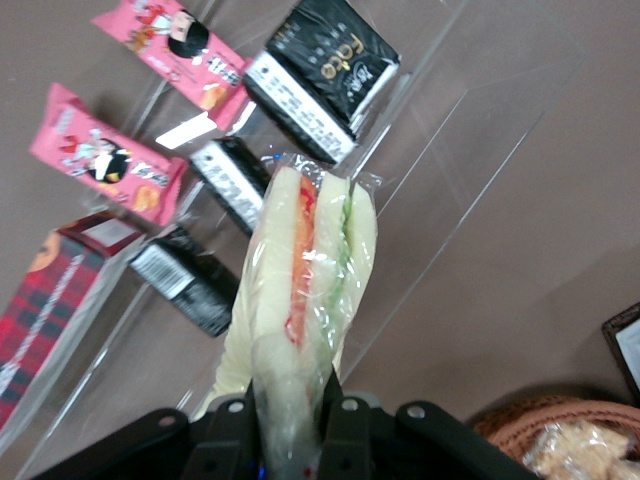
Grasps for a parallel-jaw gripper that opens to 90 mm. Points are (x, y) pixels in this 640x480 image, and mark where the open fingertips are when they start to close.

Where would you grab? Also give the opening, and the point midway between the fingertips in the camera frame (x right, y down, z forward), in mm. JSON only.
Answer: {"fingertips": [[103, 205], [144, 115]], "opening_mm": 84, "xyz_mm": [-168, -67, 320]}

